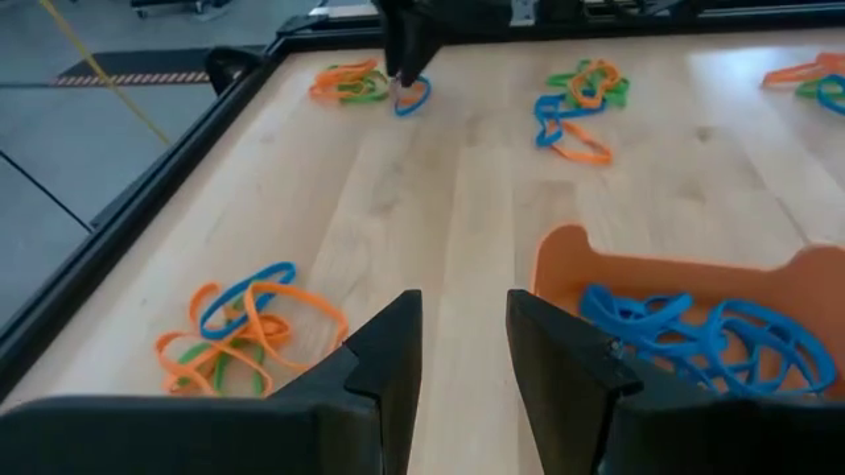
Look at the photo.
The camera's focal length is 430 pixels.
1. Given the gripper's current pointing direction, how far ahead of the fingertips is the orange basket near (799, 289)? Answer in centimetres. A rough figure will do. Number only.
10
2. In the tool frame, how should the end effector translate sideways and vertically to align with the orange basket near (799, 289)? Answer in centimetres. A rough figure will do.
18 right, 4 down
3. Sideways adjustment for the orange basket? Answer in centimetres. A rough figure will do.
18 right
